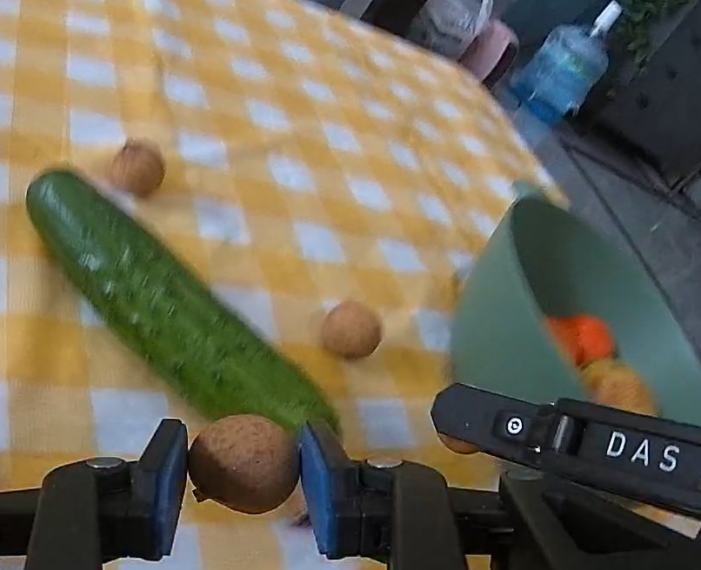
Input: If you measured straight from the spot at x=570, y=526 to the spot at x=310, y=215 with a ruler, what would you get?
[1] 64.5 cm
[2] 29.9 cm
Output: 2
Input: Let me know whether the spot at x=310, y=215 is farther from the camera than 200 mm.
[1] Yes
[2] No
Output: 1
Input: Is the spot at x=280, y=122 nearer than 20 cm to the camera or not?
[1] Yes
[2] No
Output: 2
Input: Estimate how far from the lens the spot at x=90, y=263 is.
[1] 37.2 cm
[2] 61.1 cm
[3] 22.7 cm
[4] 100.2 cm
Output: 3
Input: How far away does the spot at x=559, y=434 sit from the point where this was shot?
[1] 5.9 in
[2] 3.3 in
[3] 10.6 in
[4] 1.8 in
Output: 1
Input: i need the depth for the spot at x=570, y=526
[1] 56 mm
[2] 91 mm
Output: 2
